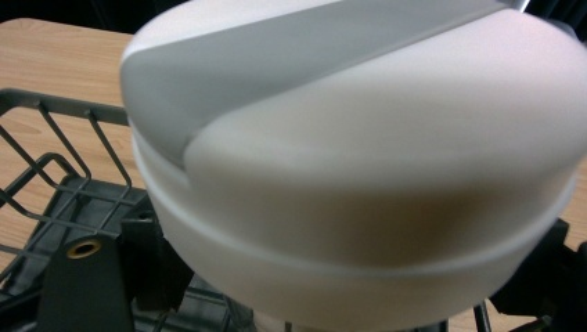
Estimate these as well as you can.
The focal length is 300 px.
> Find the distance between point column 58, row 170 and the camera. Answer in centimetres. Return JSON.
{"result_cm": 24.2}
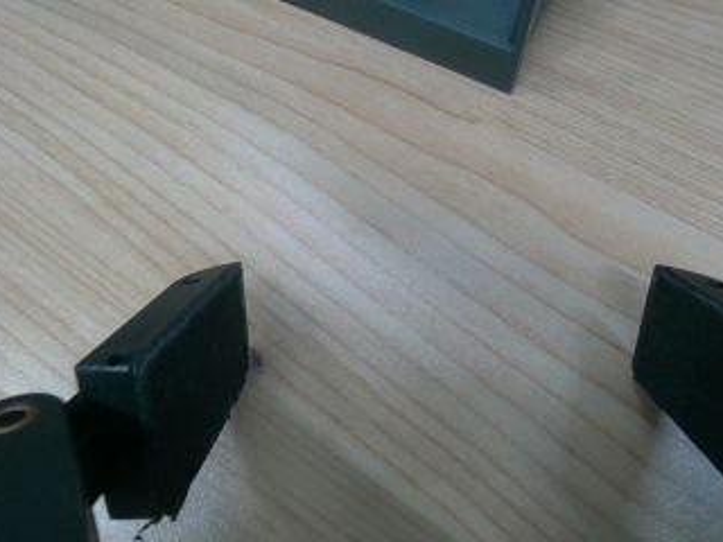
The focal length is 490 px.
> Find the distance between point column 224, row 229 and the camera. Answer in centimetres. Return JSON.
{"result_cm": 12.1}
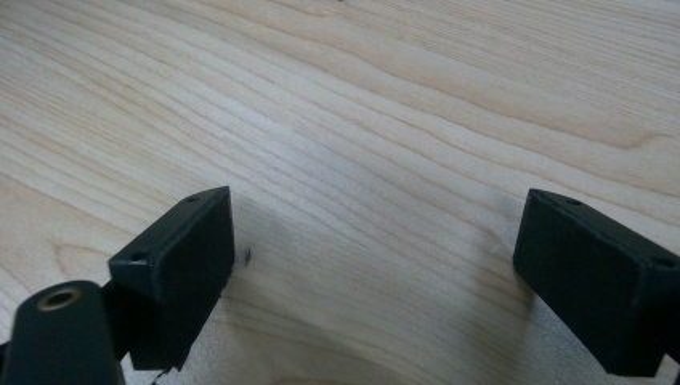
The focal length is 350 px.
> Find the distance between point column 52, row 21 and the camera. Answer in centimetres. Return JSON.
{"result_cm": 15.2}
